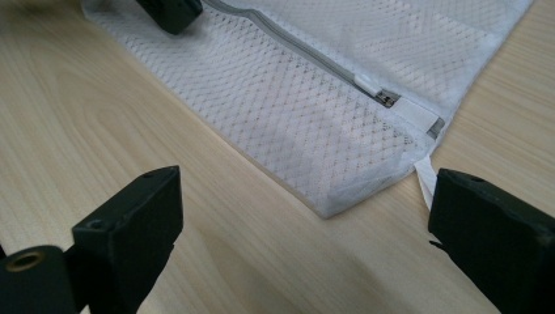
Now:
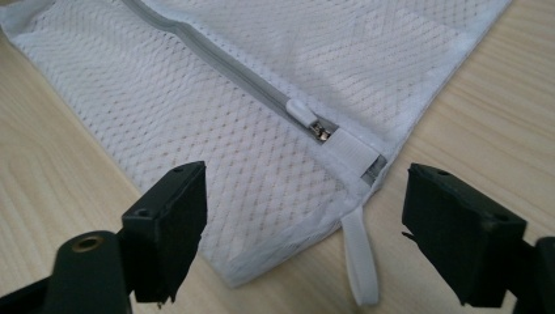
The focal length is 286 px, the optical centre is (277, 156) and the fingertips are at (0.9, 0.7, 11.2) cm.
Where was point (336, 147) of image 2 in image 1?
[402, 110]
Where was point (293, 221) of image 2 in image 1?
[373, 165]
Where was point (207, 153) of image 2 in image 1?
[287, 113]
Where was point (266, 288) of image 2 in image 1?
[355, 219]
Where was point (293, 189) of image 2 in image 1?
[368, 142]
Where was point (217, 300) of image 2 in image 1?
[313, 228]
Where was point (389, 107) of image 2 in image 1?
[439, 84]
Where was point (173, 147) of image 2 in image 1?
[256, 106]
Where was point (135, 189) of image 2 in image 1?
[222, 138]
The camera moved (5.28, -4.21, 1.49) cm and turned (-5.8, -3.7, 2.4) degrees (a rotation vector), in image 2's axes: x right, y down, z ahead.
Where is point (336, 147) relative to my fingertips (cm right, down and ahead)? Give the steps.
In image 1: (402, 110)
Lens distortion: small
With the camera's turn undone = (402, 110) rotated by (5.8, 3.7, -2.4) degrees = (425, 72)
Parallax in x = 425 - 336 = 89 px
Pixels from centre = 425 - 277 = 148 px
Depth = (focal length * move right - pixels from centre * move ahead) / parallax = (286 * 5.28 - 148 * 1.49) / 89 = (1510.08 - 220.52) / 89 = 1289.56 / 89 = 14.5 cm
Right of the camera = (x - centre x) * depth / focal length = (336 - 277) * 14.5 / 286 = 3.0 cm
Down from the camera = (y - centre y) * depth / focal length = (147 - 156) * 14.5 / 286 = -0.5 cm
Offset = (right, down, depth) - fingertips = (3.0, -0.5, 14.5) - (0.9, 0.7, 11.2) = (2.1, -1.2, 3.3) cm
If I closed now, would that point be between the fingertips? no
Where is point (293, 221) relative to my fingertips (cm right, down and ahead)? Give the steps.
In image 1: (373, 165)
Lens distortion: small
With the camera's turn undone = (373, 165) rotated by (5.8, 3.7, -2.4) degrees = (394, 131)
Parallax in x = 394 - 293 = 101 px
Pixels from centre = 394 - 277 = 117 px
Depth = (focal length * move right - pixels from centre * move ahead) / parallax = (286 * 5.28 - 117 * 1.49) / 101 = (1510.08 - 174.33) / 101 = 1335.75 / 101 = 13.2 cm
Right of the camera = (x - centre x) * depth / focal length = (293 - 277) * 13.2 / 286 = 0.7 cm
Down from the camera = (y - centre y) * depth / focal length = (221 - 156) * 13.2 / 286 = 3.0 cm
Offset = (right, down, depth) - fingertips = (0.7, 3.0, 13.2) - (0.9, 0.7, 11.2) = (-0.2, 2.3, 2.0) cm
If I closed now, would that point be between the fingertips? no
